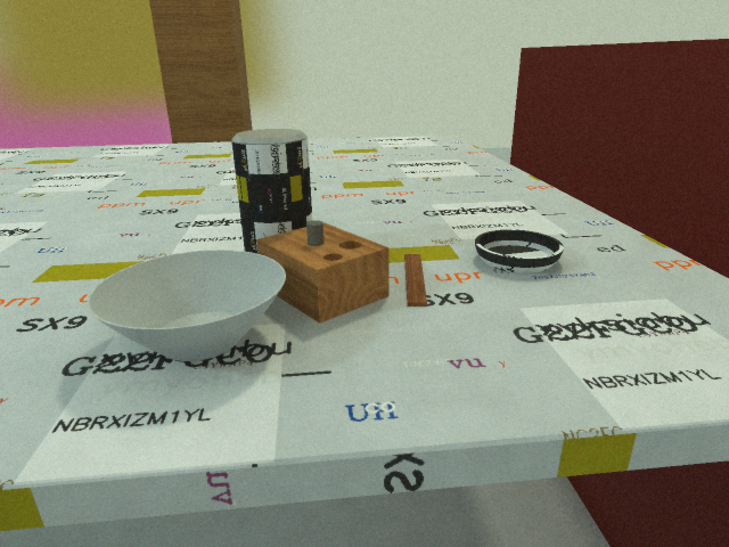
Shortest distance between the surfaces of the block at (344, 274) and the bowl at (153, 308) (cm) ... 1.5 cm
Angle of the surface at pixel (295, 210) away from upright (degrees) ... 0°
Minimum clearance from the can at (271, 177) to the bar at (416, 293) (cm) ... 8.7 cm
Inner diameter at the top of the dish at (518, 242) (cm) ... 7.4 cm
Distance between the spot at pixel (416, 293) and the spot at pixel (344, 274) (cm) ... 6.9 cm
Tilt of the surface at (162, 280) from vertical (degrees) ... 38°
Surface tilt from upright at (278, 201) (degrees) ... 0°
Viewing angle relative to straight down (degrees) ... 67°
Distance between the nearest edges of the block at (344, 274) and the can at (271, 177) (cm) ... 0.4 cm
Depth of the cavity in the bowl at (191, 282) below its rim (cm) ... 3.9 cm
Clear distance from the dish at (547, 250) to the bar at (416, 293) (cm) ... 5.3 cm
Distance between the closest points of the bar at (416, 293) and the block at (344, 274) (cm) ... 1.5 cm
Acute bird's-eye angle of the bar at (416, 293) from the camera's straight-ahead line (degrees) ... 3°
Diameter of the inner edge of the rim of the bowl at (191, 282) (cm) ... 12.3 cm
